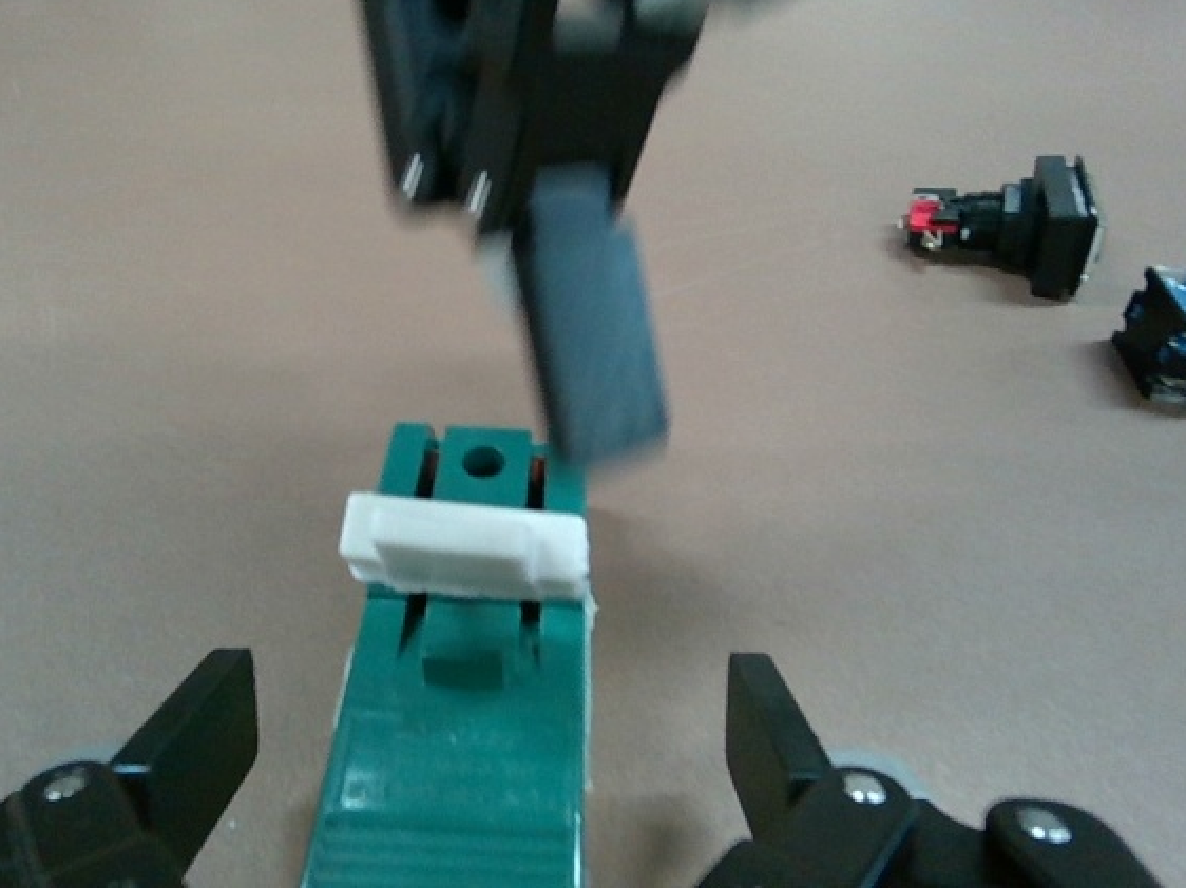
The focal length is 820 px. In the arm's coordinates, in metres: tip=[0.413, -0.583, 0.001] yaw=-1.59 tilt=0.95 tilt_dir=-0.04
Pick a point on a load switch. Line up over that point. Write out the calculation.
Load switch: at (463, 743)
Where the gripper would land: (491, 699)
Gap right in the image ≈ -0.004 m
Gap up in the image ≈ -0.018 m
Image right, in the arm's axes = (cos(yaw), sin(yaw)) = (cos(-1.59), sin(-1.59)) = (-0.019, -1.000)
Image up, in the arm's axes = (-sin(yaw), cos(yaw)) = (1.000, -0.019)
Move = gap right × image right + gap up × image up = -0.004 × (-0.019, -1.000) + (-0.018) × (1.000, -0.019) = (-0.018, 0.004) m
New position = tip + move = (0.413, -0.583) + (-0.018, 0.004) = (0.395, -0.579) m
Length of the move = √((-0.018)² + 0.004²) = 0.018 m
Lined up before moving (within 0.02 m)? 0.018 < 0.02, so yes
